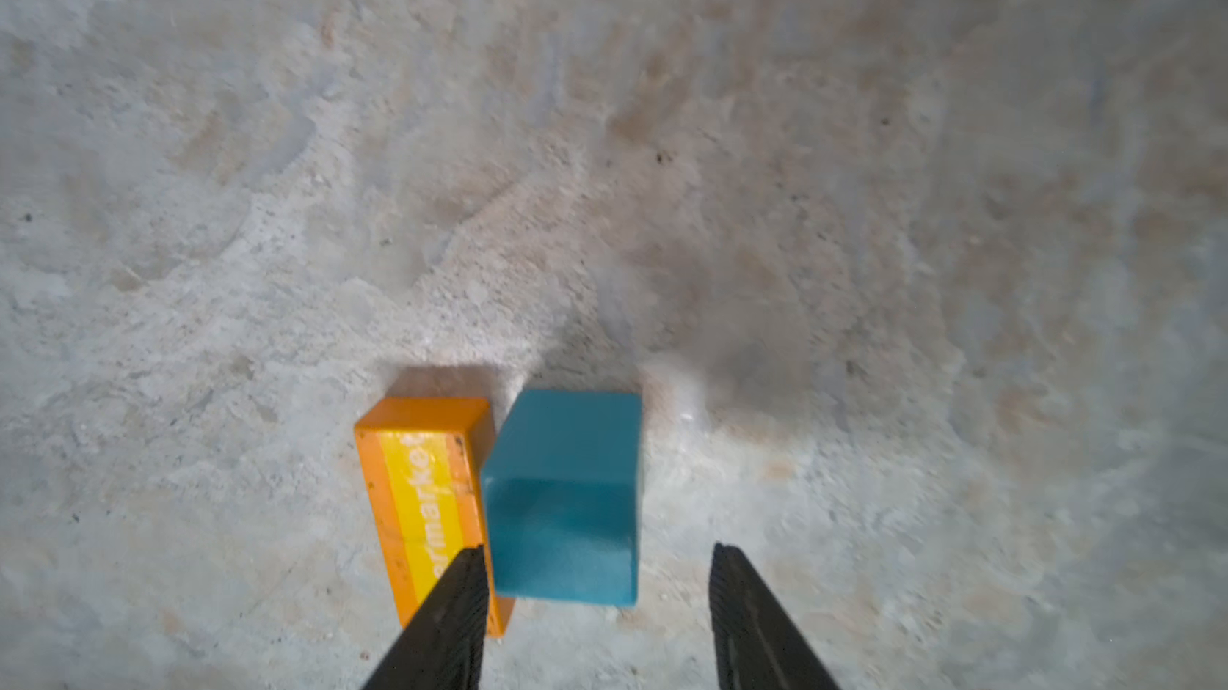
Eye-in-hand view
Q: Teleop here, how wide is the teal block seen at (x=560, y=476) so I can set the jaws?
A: 3.0 centimeters
